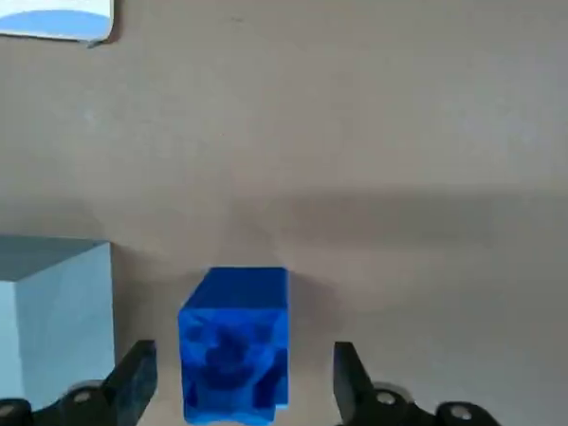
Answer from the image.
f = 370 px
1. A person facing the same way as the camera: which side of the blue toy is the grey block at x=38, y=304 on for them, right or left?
left
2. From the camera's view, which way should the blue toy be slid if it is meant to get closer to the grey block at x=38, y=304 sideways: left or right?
left
